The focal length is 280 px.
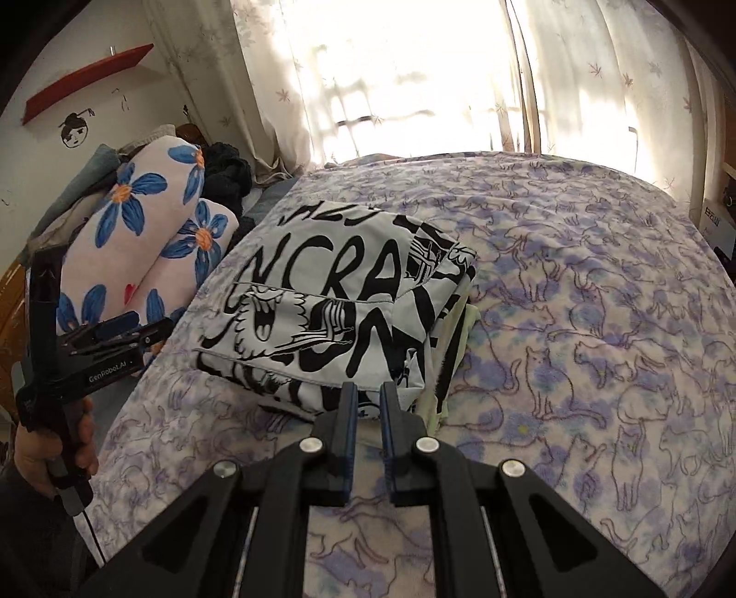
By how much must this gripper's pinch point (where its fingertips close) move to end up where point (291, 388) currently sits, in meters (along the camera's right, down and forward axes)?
(-0.075, 0.032, 0.127)

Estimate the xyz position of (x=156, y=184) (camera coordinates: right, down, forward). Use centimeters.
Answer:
(-51.3, -31.9, 47.7)

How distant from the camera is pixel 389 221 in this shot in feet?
1.119

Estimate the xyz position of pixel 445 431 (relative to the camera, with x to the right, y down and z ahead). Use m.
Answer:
(0.089, 0.136, 0.305)

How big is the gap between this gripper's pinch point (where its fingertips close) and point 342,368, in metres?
0.129

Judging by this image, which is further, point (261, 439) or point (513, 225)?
point (513, 225)

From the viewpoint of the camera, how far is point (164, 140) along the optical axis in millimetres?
501

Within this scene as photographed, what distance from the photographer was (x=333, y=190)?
84.3 centimetres

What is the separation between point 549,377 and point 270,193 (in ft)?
3.752

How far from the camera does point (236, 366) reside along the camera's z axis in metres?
0.277

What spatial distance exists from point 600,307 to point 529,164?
0.602m

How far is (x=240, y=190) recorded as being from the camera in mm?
892

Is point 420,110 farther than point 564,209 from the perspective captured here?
Yes

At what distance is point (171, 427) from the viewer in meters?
0.390

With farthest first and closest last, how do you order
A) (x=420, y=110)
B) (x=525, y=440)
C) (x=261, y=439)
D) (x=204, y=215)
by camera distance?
(x=420, y=110) → (x=204, y=215) → (x=261, y=439) → (x=525, y=440)

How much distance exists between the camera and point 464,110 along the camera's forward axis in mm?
785

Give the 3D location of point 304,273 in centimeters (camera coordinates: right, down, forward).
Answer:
(-7.8, -5.1, 33.2)

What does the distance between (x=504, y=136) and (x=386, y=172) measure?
0.482 metres

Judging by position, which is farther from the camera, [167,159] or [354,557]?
[167,159]

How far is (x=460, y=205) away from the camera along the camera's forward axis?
58.9 centimetres

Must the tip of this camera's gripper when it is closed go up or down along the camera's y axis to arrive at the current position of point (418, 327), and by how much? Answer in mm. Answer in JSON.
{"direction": "up", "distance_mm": 26}

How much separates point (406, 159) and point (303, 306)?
0.876 meters

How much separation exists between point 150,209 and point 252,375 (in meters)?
0.536

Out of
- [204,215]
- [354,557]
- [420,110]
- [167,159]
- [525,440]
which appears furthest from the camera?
[420,110]

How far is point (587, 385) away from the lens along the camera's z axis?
0.274 m

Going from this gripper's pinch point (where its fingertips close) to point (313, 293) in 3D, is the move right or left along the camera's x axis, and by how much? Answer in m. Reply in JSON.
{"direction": "left", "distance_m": 0.065}

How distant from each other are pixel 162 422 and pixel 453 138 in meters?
1.245
